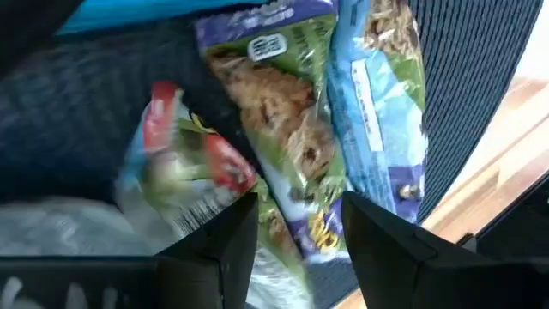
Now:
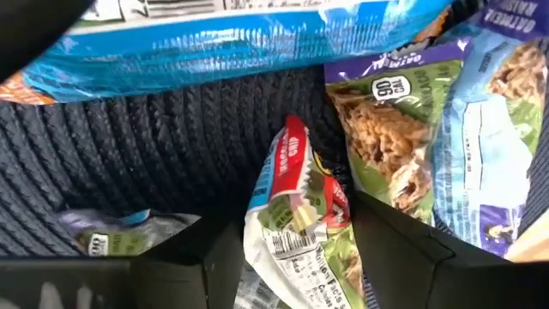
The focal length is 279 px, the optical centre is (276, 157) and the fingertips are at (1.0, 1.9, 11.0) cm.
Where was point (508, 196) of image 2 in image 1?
[409, 154]
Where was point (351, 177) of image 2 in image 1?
[250, 147]
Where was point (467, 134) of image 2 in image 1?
[360, 95]
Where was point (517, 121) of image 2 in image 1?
[401, 77]
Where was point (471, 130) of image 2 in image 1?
[362, 90]
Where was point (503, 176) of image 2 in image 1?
[401, 134]
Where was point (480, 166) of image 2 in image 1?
[378, 127]
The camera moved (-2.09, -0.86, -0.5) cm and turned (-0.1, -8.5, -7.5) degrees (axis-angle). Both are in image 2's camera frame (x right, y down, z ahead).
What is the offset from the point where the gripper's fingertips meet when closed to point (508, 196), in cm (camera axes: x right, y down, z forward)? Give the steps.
Same point in image 1: (409, 154)
Lens distortion: small
Without the rotation = (409, 154) rotated by (0.1, 8.5, 7.5) degrees = (463, 175)
Disparity in x = 463 - 508 = -45 px
Pixels from centre = 463 - 276 = 187 px
Depth = (focal length · move right - pixels from centre · move ahead) / disparity = (279 · (-2.09) - 187 · (-0.5)) / (-45) = (-583.11 - (-93.5)) / (-45) = -489.61 / (-45) = 10.9 cm
Right of the camera = (x - centre x) · depth / focal length = (508 - 276) · 10.9 / 279 = 9.1 cm
Down from the camera = (y - centre y) · depth / focal length = (196 - 157) · 10.9 / 279 = 1.5 cm
Offset = (right, down, depth) - fingertips = (9.1, 1.5, 10.9) - (1.0, 1.9, 11.0) = (8.1, -0.4, -0.1) cm
Is that point where the fingertips would close? no
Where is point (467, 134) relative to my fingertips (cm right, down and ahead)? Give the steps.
Same point in image 1: (360, 95)
Lens distortion: small
Without the rotation = (360, 95) rotated by (0.1, 8.5, 7.5) degrees = (416, 106)
Disparity in x = 416 - 467 = -51 px
Pixels from centre = 416 - 276 = 140 px
Depth = (focal length · move right - pixels from centre · move ahead) / disparity = (279 · (-2.09) - 140 · (-0.5)) / (-51) = (-583.11 - (-70)) / (-51) = -513.11 / (-51) = 10.1 cm
Right of the camera = (x - centre x) · depth / focal length = (467 - 276) · 10.1 / 279 = 6.9 cm
Down from the camera = (y - centre y) · depth / focal length = (134 - 157) · 10.1 / 279 = -0.8 cm
Offset = (right, down, depth) - fingertips = (6.9, -0.8, 10.1) - (1.0, 1.9, 11.0) = (5.9, -2.7, -0.9) cm
Is that point where the fingertips would close? no
